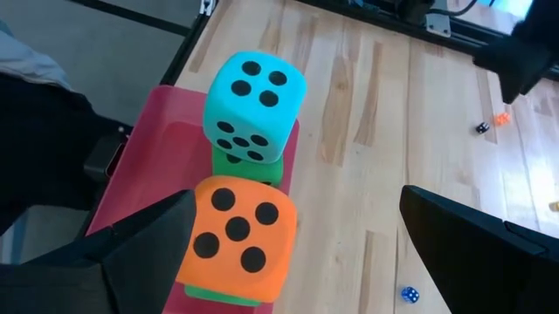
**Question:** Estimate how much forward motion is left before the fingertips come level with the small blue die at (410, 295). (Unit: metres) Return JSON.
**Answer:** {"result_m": 0.17}

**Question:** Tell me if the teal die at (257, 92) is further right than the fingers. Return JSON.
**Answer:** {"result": false}

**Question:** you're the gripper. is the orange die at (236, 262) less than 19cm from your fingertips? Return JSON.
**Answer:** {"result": true}

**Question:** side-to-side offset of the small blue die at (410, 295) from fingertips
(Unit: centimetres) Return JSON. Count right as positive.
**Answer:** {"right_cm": 15}

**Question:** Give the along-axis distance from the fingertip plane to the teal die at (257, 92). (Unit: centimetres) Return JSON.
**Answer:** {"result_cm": 15}

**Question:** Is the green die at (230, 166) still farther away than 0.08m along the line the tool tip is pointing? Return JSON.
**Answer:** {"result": true}

